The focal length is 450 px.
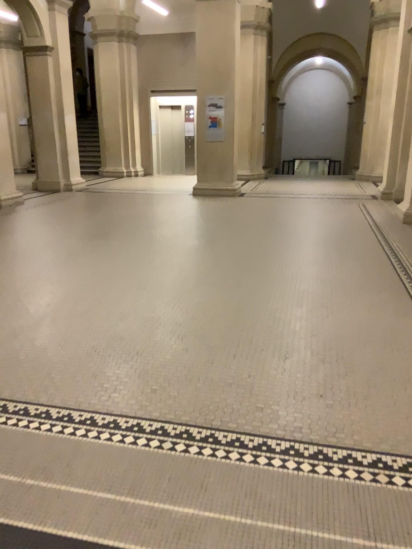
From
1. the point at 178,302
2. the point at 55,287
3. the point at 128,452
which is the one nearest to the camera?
the point at 128,452

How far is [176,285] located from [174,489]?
2503 mm

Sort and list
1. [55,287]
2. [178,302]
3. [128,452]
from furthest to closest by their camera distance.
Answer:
1. [55,287]
2. [178,302]
3. [128,452]

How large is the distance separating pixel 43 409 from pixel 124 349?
0.74m

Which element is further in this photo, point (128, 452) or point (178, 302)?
point (178, 302)

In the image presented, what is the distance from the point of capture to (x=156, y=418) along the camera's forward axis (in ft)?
7.50

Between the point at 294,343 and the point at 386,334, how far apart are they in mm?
698

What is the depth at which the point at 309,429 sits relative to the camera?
7.23ft

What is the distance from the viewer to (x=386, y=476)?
1893mm

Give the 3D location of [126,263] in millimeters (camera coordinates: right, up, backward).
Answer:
(-841, 50, -4855)

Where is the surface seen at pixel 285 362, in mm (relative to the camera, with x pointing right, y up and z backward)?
(503, -589, -2840)

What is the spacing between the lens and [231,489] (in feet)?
6.01

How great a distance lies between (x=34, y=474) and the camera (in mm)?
1921

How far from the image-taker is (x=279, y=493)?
1.81m

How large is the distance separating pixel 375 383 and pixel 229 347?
0.93 m

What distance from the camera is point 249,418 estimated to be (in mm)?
2291

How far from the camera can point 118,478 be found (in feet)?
6.20

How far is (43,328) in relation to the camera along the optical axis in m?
3.33

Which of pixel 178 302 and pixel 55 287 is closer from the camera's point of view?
pixel 178 302

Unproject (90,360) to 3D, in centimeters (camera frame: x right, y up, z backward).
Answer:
(-73, -58, -287)

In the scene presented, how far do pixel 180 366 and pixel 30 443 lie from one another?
0.97 metres

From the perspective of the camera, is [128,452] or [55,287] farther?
[55,287]

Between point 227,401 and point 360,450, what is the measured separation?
27.8 inches
